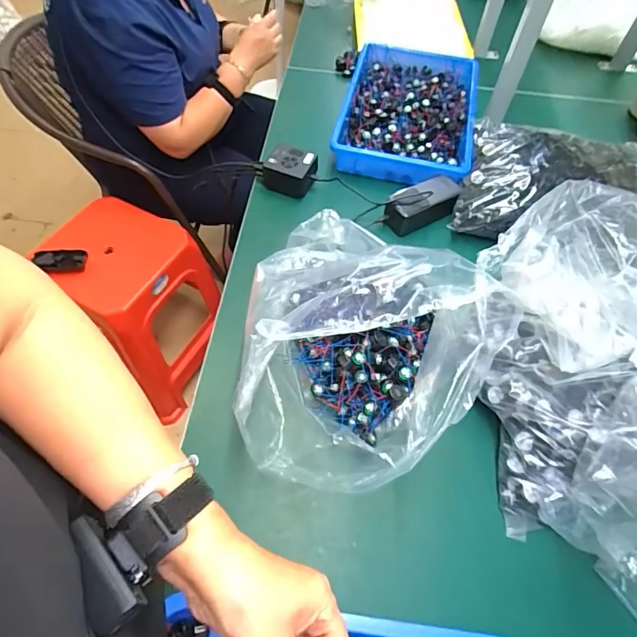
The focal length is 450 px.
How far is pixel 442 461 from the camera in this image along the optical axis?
564 millimetres

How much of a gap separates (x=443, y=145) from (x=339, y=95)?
0.413m

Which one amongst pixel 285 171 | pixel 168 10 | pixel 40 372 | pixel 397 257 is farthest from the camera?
pixel 168 10

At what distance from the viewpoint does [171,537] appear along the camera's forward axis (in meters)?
0.272

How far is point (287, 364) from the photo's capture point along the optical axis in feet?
1.829

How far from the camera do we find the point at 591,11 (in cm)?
120.1

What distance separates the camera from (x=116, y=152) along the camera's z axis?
1.037 meters

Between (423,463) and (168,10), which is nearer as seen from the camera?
(423,463)

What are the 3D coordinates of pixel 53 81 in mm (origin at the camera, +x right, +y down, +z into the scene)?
(-688, -614, 1176)

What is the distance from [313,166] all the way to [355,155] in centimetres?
7.7

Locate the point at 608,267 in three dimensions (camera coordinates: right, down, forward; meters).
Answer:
(0.368, -0.065, 0.576)

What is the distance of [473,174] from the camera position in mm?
756

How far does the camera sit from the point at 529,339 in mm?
532

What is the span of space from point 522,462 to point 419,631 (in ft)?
0.682

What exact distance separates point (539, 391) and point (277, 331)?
0.310 metres

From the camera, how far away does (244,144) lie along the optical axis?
1369 mm

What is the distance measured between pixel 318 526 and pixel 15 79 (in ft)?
3.980

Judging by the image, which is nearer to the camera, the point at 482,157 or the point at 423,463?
the point at 423,463

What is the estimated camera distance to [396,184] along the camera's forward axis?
82.7cm

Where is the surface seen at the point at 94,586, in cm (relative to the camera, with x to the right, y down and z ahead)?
(-13.7, 16.3, 27.6)

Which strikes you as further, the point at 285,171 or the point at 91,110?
the point at 91,110

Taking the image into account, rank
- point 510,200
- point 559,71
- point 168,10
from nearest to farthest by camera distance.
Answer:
point 510,200 → point 168,10 → point 559,71

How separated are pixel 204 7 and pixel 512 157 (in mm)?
891
